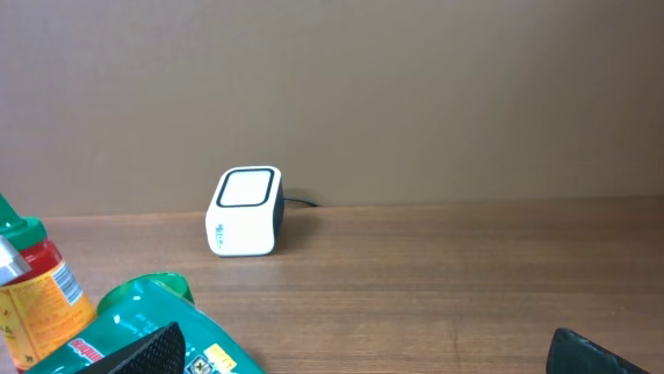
So how far away from us is the sauce bottle in this picture? Answer in a sentence.
The camera's distance to the sauce bottle comes out to 270 mm.
How far should you strafe to line up with the sauce bottle? Answer in a sentence.
Lining my fingers up with the sauce bottle takes a sideways move of 232 mm to the left.
